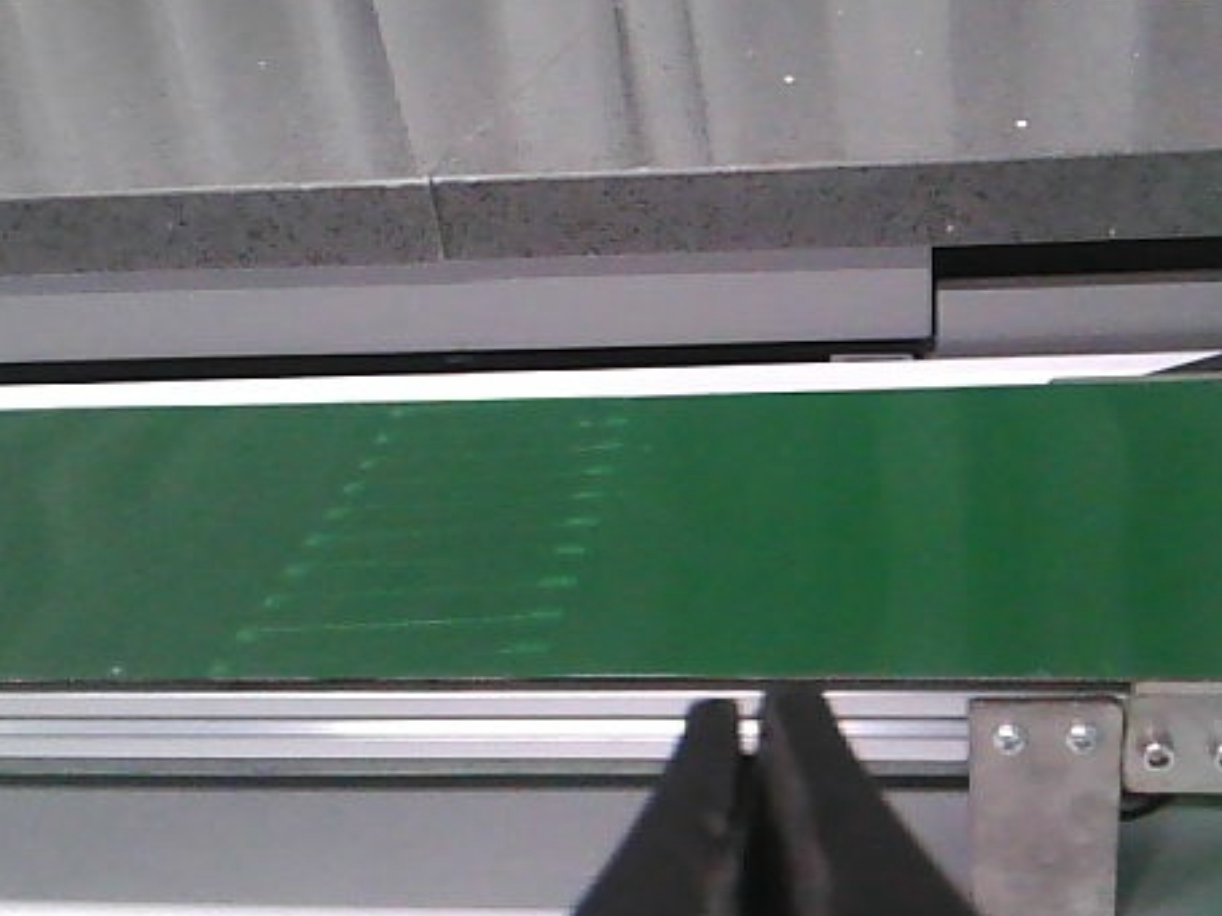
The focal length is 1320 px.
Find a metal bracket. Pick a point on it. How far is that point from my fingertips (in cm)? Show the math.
Where the fingertips would meet: pixel (777, 793), depth ≈ 11.7 cm
Metal bracket: pixel (1040, 756), depth ≈ 29.8 cm
Forward = object depth - fingertip depth = 29.8 - 11.7 = 18.1 cm
Right of the fingertips ≈ 6.4 cm
Down from the fingertips ≈ 4.1 cm
Distance = √(forward² + right² + down²) = √(18.1² + 6.4² + 4.1²) = 19.6 cm
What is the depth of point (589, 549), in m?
0.36
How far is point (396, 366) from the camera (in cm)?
64.5
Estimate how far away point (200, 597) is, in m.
0.35
